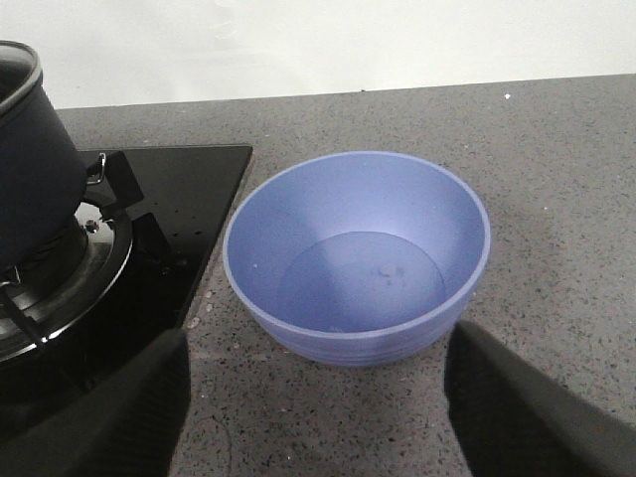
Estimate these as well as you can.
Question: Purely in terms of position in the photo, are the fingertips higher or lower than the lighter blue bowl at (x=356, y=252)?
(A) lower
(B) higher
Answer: (A)

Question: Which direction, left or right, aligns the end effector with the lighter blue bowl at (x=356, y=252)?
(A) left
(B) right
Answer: (B)

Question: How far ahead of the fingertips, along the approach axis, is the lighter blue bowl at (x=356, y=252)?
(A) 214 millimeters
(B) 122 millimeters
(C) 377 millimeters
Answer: (A)

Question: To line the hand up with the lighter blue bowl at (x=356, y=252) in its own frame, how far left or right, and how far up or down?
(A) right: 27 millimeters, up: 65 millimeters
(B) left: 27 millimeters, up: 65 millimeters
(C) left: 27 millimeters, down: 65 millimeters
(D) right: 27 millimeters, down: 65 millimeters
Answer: (D)

